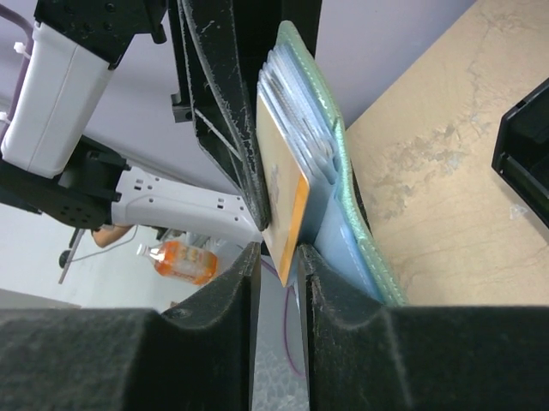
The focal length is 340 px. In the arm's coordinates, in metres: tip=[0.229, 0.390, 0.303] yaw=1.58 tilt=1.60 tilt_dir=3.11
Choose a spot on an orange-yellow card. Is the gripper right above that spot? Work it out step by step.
Orange-yellow card: pixel (286, 180)
Spot straight below the gripper: (281, 247)
Error right in the image ~ 0.029 m
Error up in the image ~ 0.007 m
Image right, in the arm's axes = (cos(yaw), sin(yaw)) = (cos(1.58), sin(1.58)) = (-0.009, 1.000)
Image up, in the arm's axes = (-sin(yaw), cos(yaw)) = (-1.000, -0.009)
Move = error right * image right + error up * image up = 0.029 * (-0.009, 1.000) + 0.007 * (-1.000, -0.009) = (-0.007, 0.029) m
New position = tip + move = (0.229, 0.390) + (-0.007, 0.029) = (0.222, 0.419) m
Distance to move = sqrt((-0.007)**2 + 0.029**2) = 0.030 m
Lined up (within 0.02 m)? 0.030 >= 0.02, so no
